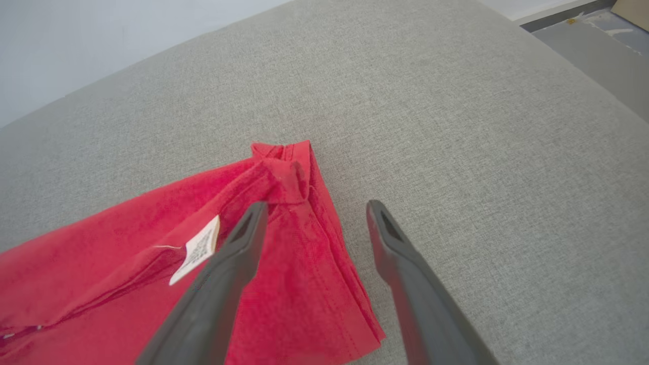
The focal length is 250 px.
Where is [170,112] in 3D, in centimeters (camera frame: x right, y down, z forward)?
(-15.2, -8.8, 24.0)

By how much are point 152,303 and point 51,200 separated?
15.7cm

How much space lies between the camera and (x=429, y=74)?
215 millimetres

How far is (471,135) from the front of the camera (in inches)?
7.14

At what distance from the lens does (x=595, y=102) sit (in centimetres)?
18.4

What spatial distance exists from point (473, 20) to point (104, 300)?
41.4cm

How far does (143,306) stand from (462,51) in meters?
0.332

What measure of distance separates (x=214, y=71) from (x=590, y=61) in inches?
34.46

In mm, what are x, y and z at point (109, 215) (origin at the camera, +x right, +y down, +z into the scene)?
(-172, 11, 192)

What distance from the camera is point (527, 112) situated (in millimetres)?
185

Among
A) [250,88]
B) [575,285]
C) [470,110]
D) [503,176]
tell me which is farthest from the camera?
[250,88]

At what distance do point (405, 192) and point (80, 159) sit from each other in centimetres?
30.0

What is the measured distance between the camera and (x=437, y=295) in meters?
0.064

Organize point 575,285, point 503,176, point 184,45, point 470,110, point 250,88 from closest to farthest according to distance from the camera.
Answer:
1. point 575,285
2. point 503,176
3. point 470,110
4. point 250,88
5. point 184,45

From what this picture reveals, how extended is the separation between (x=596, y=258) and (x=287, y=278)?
0.609ft

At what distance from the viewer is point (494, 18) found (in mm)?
254

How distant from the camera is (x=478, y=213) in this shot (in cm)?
15.7

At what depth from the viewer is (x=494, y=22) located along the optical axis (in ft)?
0.823

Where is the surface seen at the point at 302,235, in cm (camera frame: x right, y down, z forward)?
(-1.6, 2.2, 16.5)

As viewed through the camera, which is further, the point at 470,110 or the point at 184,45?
the point at 184,45

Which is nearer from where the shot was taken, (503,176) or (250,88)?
(503,176)

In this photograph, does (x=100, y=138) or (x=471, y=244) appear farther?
(x=100, y=138)

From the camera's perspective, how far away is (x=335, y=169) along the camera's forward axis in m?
0.182
